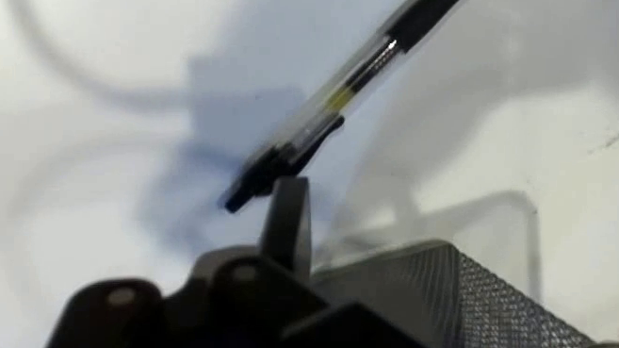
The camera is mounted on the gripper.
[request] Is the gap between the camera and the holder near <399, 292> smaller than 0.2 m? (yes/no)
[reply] No.
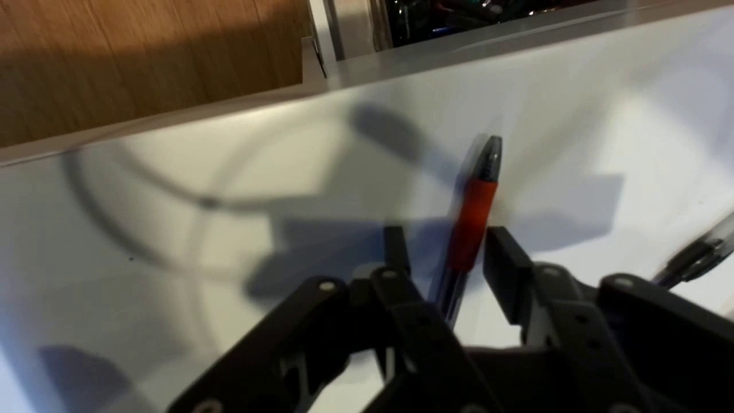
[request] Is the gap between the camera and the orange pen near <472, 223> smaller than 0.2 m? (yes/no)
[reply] Yes.
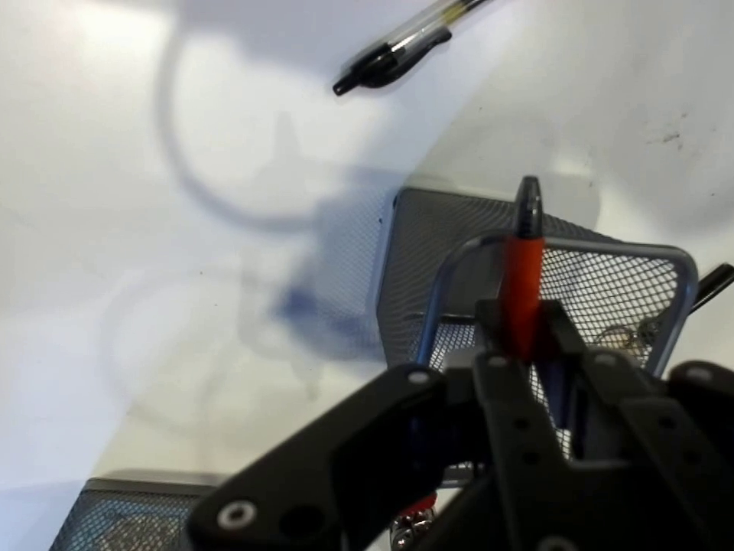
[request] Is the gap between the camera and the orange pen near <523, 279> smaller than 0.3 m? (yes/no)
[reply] Yes.
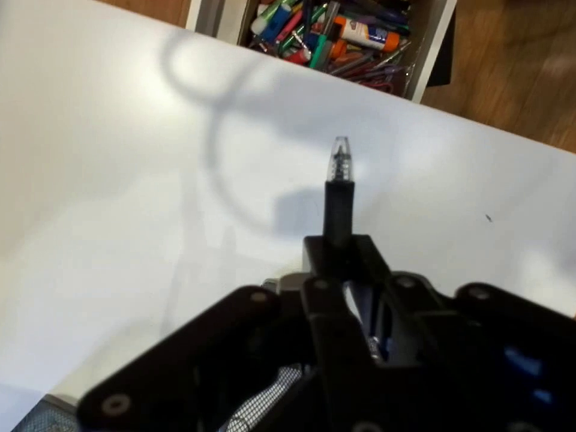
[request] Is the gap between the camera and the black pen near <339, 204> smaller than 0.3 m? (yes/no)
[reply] Yes.
